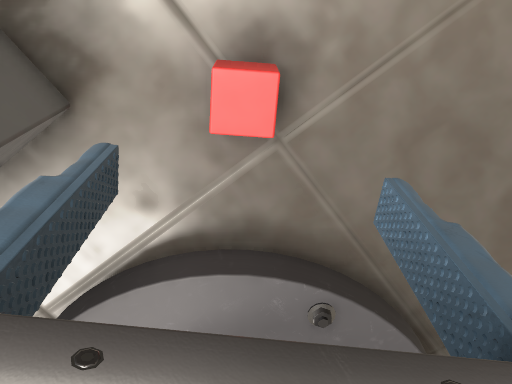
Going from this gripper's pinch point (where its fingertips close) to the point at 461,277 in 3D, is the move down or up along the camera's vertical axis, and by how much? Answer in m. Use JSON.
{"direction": "down", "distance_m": 0.028}

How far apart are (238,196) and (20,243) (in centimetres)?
30.5

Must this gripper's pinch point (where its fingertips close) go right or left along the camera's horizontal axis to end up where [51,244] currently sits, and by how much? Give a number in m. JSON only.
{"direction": "left", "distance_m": 0.058}

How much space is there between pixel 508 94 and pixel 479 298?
12.79 inches

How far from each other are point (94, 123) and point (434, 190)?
1.025ft

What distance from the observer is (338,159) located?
0.405 metres

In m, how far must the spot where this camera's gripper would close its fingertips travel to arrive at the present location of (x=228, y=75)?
0.144

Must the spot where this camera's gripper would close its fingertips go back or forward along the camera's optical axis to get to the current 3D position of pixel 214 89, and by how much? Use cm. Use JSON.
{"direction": "forward", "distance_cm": 12.1}

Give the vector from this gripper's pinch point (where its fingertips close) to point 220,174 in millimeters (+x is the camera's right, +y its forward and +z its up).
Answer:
(-30, 200, 13)

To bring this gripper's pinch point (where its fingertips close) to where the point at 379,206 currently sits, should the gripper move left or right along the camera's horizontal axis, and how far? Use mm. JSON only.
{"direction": "right", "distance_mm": 60}

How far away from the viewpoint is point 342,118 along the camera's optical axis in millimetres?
390

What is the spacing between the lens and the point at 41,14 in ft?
1.161

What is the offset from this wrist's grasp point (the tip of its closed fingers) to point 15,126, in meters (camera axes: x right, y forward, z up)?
(-0.155, 0.086, 0.040)

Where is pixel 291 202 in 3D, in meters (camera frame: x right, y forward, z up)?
(0.033, 0.420, -0.010)

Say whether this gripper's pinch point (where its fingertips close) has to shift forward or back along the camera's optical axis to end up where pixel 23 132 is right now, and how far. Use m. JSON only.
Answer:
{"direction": "forward", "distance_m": 0.091}

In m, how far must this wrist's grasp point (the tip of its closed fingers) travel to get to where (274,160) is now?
0.198

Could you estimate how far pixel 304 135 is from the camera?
1.298ft

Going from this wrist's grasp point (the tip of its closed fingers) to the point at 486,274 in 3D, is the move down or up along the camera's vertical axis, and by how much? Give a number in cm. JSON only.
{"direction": "down", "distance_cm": 2.7}

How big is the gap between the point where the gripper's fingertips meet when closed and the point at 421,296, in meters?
0.088

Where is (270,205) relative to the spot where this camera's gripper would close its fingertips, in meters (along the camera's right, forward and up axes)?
(0.016, 0.213, -0.016)
